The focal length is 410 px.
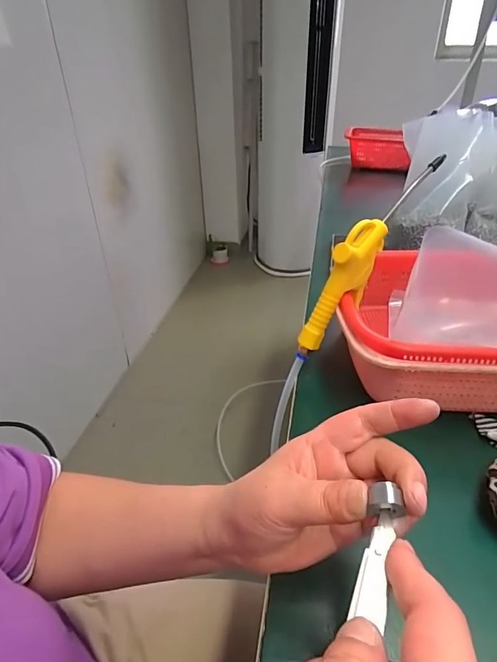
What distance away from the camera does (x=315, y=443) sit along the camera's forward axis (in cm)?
23.8

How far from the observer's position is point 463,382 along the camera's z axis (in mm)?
340

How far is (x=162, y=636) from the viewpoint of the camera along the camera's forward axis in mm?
419

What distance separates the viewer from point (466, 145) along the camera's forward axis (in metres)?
0.561

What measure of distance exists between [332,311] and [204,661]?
36.8cm

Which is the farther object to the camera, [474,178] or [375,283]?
[474,178]

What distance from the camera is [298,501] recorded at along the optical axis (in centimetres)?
20.9

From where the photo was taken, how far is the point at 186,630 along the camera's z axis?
0.426 m

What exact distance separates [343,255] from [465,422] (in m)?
0.191

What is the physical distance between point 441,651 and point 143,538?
0.657ft

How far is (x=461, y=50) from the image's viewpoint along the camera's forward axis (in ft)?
6.286

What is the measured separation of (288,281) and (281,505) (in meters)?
2.144

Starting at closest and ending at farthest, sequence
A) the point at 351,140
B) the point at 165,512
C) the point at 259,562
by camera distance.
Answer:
the point at 259,562, the point at 165,512, the point at 351,140

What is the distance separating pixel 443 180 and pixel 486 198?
103 mm

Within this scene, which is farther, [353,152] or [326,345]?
[353,152]

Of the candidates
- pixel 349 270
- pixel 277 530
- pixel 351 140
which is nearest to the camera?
pixel 277 530

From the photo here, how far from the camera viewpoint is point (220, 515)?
9.73 inches

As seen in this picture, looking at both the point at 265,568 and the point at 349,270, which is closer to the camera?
the point at 265,568

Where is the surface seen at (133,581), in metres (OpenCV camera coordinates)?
(-0.078, 0.173, 0.285)

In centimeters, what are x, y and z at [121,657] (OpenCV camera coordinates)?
(-11.2, 29.3, 37.3)

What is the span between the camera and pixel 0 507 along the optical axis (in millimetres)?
261

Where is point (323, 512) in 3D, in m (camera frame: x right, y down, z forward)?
(0.038, 0.091, 0.202)

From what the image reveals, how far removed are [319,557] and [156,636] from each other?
285 millimetres
